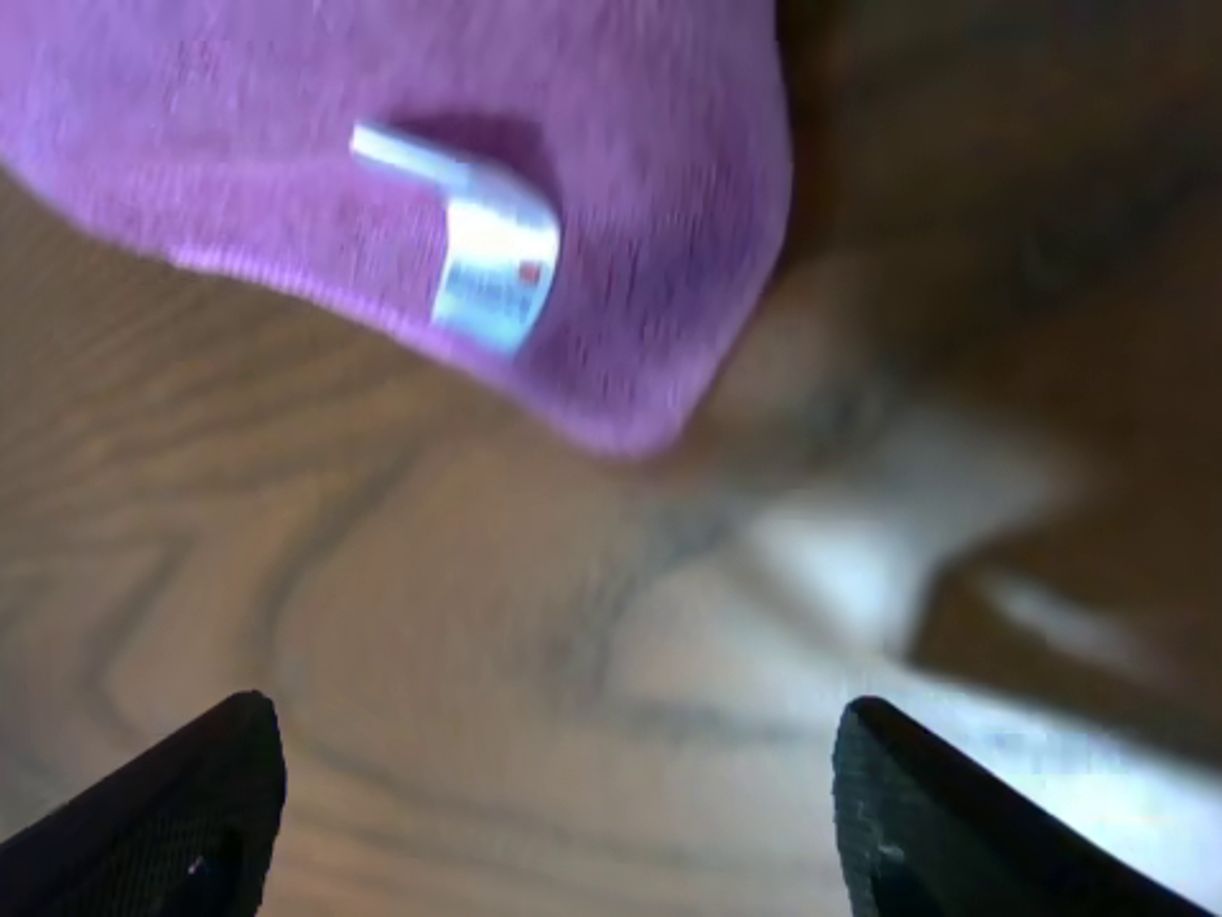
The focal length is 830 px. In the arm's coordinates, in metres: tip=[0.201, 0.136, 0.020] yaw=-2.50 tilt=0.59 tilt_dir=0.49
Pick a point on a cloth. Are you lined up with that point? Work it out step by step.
Cloth: at (164, 110)
Spot straight below the gripper: (672, 633)
Error right in the image ~ -0.093 m
Error up in the image ~ 0.072 m
Image right, in the arm's axes = (cos(yaw), sin(yaw)) = (cos(-2.50), sin(-2.50)) = (-0.801, -0.598)
Image up, in the arm's axes = (-sin(yaw), cos(yaw)) = (0.598, -0.801)
Move = error right * image right + error up * image up = -0.093 * (-0.801, -0.598) + 0.072 * (0.598, -0.801) = (0.118, -0.002) m
New position = tip + move = (0.201, 0.136) + (0.118, -0.002) = (0.319, 0.134) m
Length of the move = sqrt(0.118**2 + (-0.002)**2) = 0.118 m
Lined up (within 0.02 m)? 0.118 >= 0.02, so no
